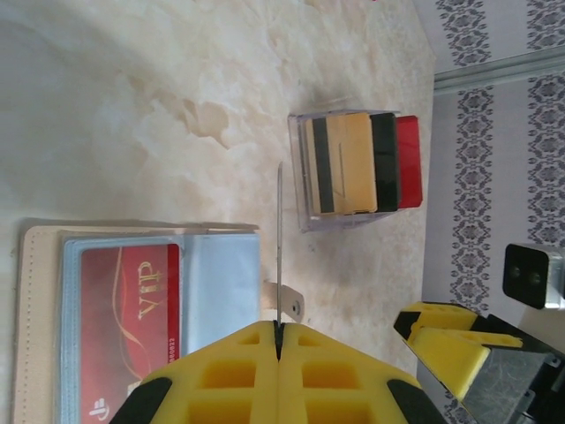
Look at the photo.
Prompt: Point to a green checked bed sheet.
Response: I can't see the green checked bed sheet here.

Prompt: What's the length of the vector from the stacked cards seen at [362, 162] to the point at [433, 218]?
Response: About 54.2 cm apart.

